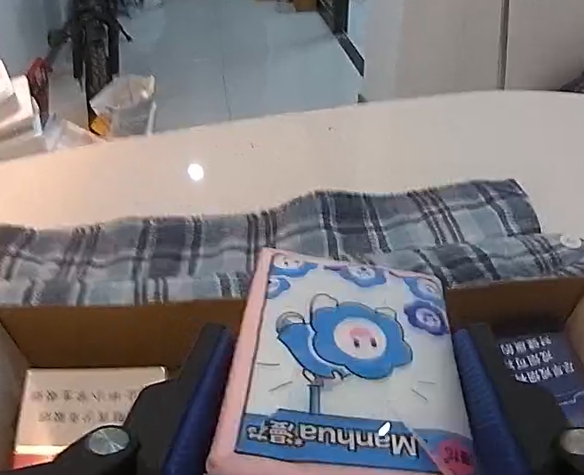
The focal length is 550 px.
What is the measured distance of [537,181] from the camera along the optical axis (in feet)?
1.048

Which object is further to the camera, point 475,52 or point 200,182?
point 475,52

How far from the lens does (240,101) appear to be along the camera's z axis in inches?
76.02

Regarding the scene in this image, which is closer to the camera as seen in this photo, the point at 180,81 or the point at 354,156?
the point at 354,156

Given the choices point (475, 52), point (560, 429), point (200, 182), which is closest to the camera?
point (560, 429)

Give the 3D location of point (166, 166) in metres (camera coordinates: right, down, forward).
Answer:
(-0.078, -0.043, 0.331)

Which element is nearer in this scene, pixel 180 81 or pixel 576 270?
pixel 576 270

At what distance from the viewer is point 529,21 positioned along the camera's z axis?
1348 millimetres

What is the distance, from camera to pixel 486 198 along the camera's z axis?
29.8 cm

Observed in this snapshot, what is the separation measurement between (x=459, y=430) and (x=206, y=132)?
301 mm

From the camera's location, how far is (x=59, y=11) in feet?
7.724

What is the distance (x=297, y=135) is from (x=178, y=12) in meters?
2.635

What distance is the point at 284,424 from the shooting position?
9.0 cm

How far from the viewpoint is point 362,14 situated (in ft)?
7.867

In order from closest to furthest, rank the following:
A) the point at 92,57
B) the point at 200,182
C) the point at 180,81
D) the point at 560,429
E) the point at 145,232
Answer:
the point at 560,429 < the point at 145,232 < the point at 200,182 < the point at 92,57 < the point at 180,81

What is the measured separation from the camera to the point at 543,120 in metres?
0.377

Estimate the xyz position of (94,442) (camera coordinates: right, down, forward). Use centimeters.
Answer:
(-3.1, 3.2, 7.6)

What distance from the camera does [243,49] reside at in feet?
7.501

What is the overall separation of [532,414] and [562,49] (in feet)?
5.409

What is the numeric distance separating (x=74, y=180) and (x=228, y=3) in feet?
9.047

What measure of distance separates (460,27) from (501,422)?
1443 millimetres

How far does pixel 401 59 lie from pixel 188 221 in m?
1.235

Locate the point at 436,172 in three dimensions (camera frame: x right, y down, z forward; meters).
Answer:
(0.088, -0.040, 0.325)
